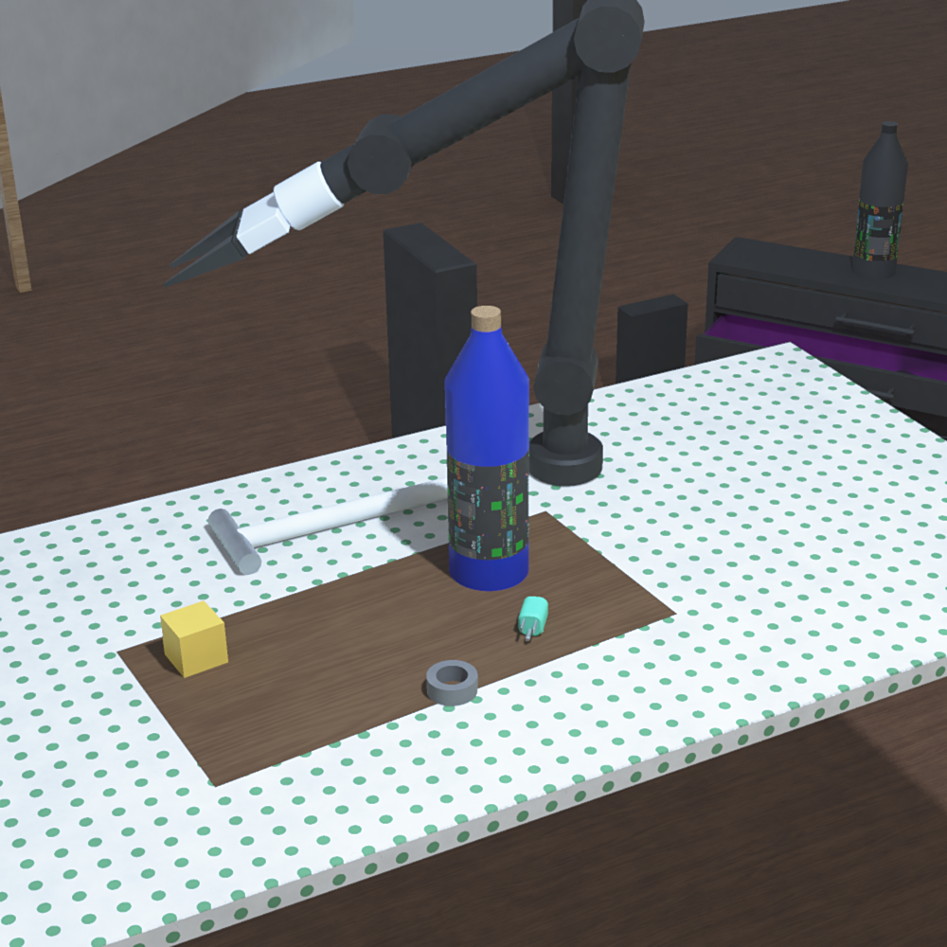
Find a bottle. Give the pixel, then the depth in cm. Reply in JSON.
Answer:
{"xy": [488, 459], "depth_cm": 176.5}

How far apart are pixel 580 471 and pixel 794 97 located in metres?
4.389

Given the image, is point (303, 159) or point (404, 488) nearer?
point (404, 488)

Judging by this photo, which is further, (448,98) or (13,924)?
(448,98)

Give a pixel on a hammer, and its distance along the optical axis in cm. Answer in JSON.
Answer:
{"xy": [314, 521], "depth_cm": 194.2}

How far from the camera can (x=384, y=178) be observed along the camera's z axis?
191.9 centimetres

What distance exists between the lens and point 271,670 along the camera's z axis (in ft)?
5.657

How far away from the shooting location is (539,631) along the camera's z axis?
1.763 meters

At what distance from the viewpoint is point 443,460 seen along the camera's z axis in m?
2.103

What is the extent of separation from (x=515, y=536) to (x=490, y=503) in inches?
2.21

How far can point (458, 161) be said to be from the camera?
553.0 cm

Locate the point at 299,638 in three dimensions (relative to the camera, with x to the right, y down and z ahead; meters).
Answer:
(-0.181, 0.172, 1.772)

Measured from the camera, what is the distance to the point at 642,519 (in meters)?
1.973

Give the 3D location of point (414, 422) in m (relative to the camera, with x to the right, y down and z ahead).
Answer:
(-0.121, -0.103, 3.466)

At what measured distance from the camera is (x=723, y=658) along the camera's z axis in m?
1.731

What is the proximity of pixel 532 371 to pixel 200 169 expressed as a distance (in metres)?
1.833

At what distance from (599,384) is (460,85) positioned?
226.0cm

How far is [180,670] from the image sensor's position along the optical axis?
5.641 ft
